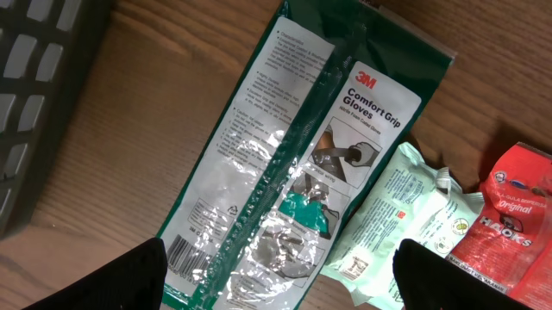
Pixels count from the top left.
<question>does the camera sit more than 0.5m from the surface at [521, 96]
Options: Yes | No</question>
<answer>No</answer>
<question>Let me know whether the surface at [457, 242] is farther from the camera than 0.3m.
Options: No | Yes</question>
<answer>No</answer>
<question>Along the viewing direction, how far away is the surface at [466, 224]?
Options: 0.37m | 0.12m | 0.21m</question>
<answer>0.21m</answer>
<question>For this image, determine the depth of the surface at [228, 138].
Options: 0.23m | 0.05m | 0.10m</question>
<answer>0.23m</answer>
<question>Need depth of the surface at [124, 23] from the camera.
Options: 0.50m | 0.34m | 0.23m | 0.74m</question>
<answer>0.23m</answer>
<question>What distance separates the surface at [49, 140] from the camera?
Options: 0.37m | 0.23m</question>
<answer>0.23m</answer>
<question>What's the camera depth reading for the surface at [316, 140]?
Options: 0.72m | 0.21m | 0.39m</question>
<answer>0.21m</answer>
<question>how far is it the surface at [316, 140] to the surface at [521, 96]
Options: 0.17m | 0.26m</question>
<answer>0.17m</answer>
